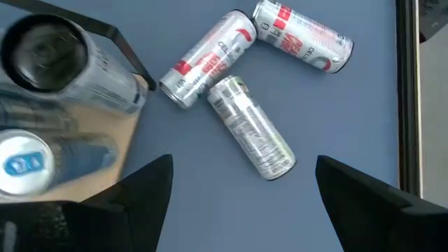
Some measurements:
width (the can located at (194, 73)): 5.2 centimetres
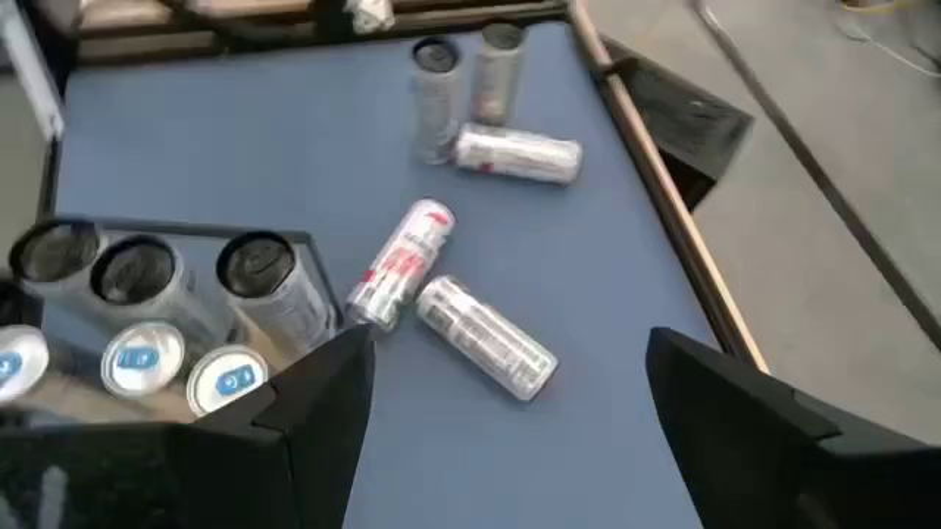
width (the black lid located at (256, 256)): 4.9 centimetres
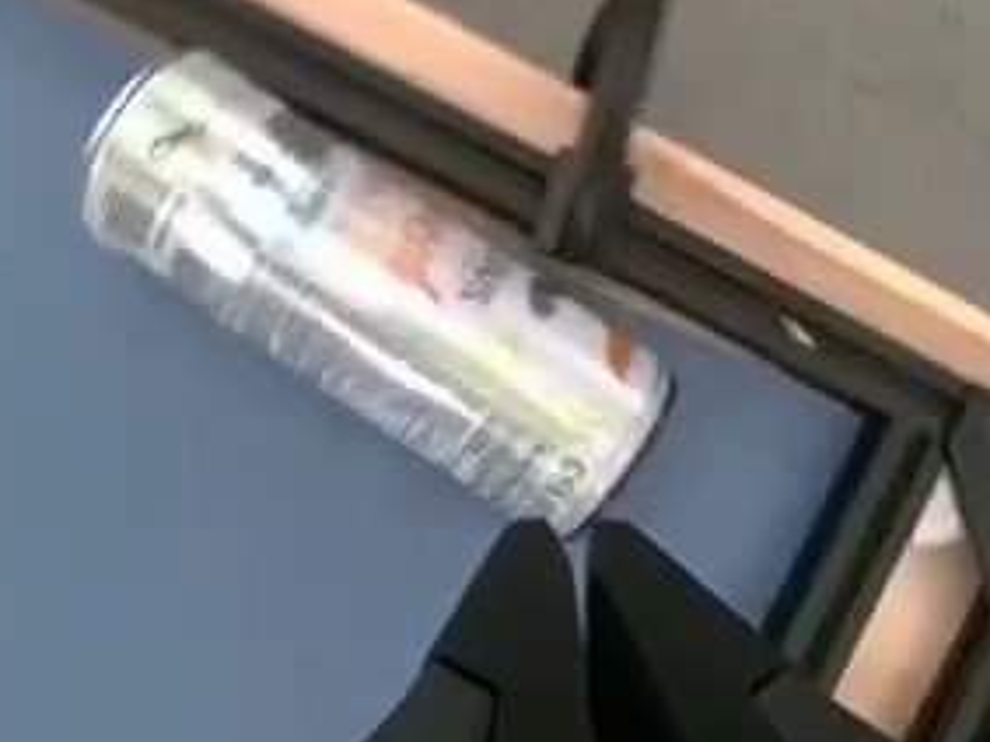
width (the silver canned beverage located at (327, 253)): 5.5 centimetres
